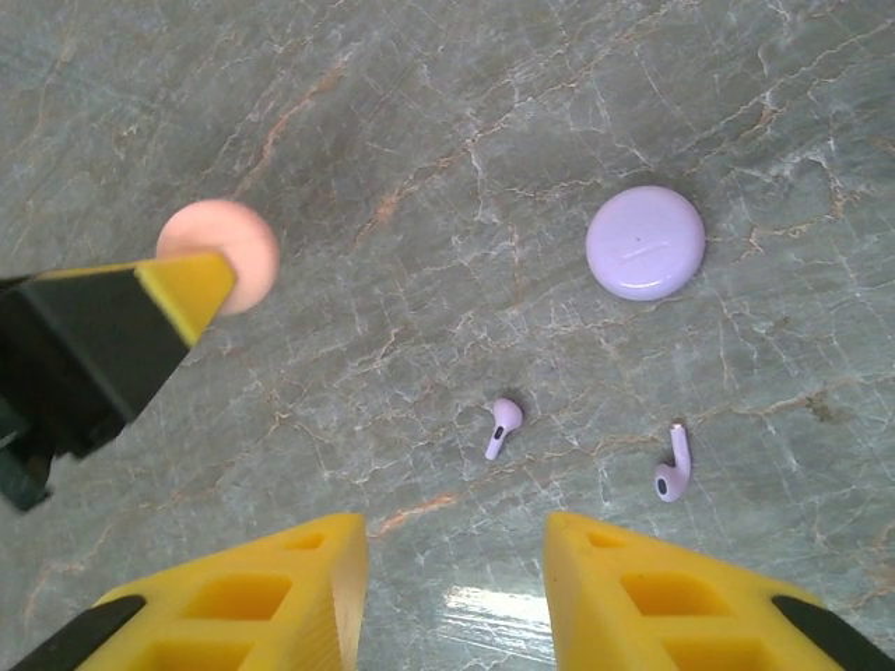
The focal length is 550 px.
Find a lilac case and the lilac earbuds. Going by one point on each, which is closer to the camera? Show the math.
Lilac case: at (643, 242), depth ≈ 22.9 cm
Lilac earbuds: at (502, 424), depth ≈ 26.6 cm
Comparison: 22.9 < 26.6
Closer: lilac case
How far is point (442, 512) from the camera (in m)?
0.296
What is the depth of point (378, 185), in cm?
32.4
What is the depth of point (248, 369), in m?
0.373
